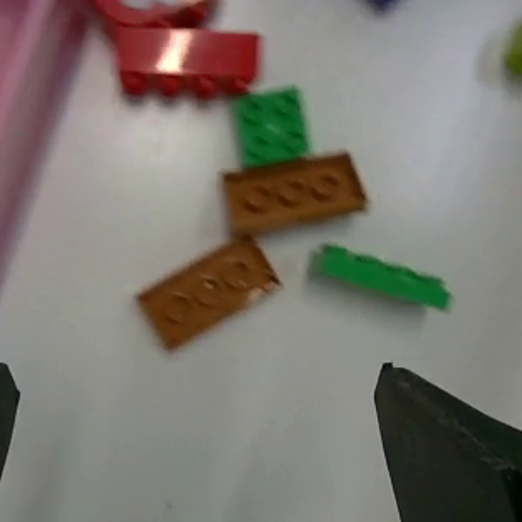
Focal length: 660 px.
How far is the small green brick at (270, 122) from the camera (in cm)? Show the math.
Physical size: about 3.1 cm
Endpoints: (265, 93), (277, 161)
Apparent size = sqrt((277 - 265)^2 + (161 - 93)^2) = 69 px
Depth = focal length * physical size / apparent size = 660 * 3.1 / 69 = 29.7 cm
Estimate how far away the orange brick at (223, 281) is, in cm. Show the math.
Physical size: about 6.2 cm
Endpoints: (153, 323), (265, 258)
Apparent size = sqrt((265 - 153)^2 + (323 - 258)^2) = 129 px
Depth = focal length * physical size / apparent size = 660 * 6.2 / 129 = 31.7 cm
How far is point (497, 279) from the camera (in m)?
0.34
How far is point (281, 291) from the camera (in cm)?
32.6
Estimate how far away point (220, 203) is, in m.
0.32
